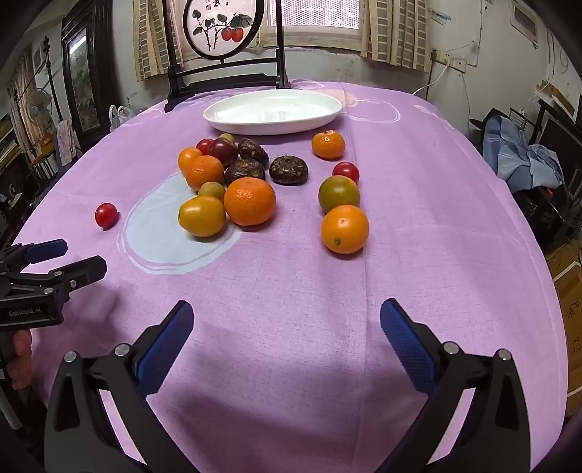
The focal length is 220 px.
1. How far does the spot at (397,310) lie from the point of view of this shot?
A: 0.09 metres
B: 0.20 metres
A
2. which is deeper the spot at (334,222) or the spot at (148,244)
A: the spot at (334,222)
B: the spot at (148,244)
B
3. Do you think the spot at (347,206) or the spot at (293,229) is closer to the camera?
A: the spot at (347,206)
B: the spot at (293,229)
A
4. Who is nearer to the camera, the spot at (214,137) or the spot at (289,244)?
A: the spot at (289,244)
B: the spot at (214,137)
A
